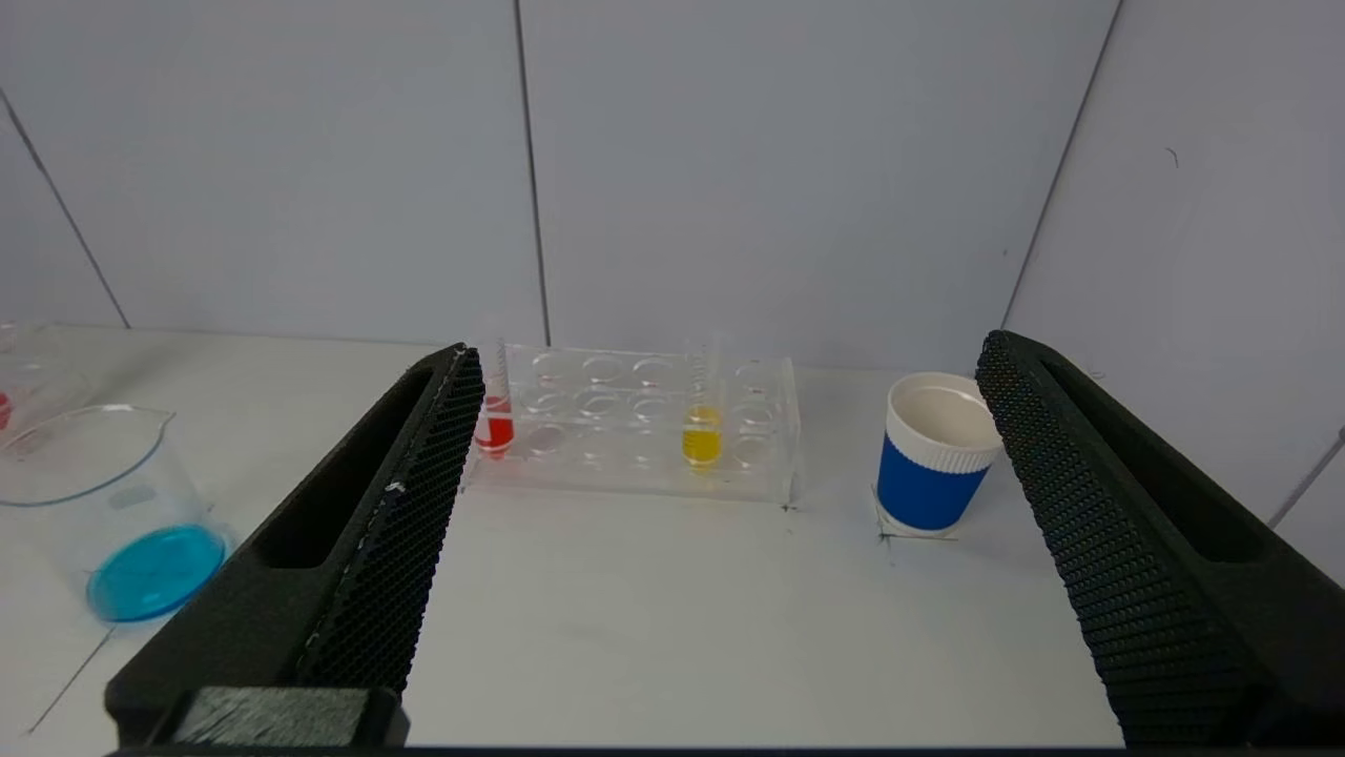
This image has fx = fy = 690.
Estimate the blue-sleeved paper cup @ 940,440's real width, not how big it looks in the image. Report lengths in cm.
About 6.4 cm across.
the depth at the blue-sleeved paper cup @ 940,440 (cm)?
It's roughly 43.7 cm from the lens.
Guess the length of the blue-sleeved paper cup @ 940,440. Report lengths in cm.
Best guess, 10.9 cm.
